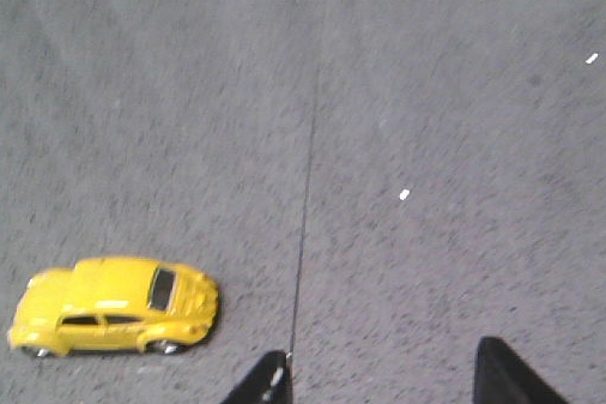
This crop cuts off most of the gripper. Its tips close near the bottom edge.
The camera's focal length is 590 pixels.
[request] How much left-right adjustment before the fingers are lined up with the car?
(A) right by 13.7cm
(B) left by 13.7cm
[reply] B
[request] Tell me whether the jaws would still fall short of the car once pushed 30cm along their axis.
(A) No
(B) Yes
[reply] A
